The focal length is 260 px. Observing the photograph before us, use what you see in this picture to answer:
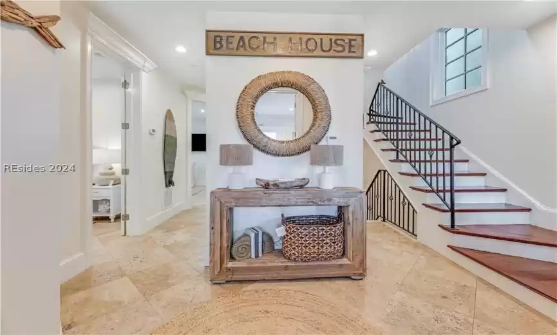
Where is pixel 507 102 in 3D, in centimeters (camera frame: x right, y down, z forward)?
(285, -81, 320)

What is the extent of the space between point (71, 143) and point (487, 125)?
4.89m

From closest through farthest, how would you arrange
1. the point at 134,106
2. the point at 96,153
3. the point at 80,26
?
the point at 80,26
the point at 134,106
the point at 96,153

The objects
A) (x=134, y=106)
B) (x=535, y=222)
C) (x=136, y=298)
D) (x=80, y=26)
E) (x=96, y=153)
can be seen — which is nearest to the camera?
(x=136, y=298)

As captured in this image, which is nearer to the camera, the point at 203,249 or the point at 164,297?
the point at 164,297

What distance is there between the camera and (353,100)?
8.58 ft

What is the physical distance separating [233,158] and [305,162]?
76 cm

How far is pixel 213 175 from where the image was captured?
256cm

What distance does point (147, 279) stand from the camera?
233 centimetres

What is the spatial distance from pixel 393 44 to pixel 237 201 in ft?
9.58

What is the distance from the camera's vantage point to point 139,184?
12.0 feet

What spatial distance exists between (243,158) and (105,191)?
328cm

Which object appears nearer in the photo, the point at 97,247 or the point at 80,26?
the point at 80,26

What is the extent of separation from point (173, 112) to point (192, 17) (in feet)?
8.32

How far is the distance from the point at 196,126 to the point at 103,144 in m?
3.75

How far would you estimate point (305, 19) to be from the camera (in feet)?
8.46

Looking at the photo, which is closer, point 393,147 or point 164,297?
point 164,297

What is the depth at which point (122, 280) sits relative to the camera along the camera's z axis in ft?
7.52

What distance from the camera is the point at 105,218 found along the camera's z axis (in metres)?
4.66

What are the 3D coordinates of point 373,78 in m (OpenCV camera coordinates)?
(1.88, -1.77, 5.09)

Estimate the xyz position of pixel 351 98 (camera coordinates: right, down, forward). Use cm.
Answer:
(74, -70, 261)

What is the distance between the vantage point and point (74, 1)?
2309 mm

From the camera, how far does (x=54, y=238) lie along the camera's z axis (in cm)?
130
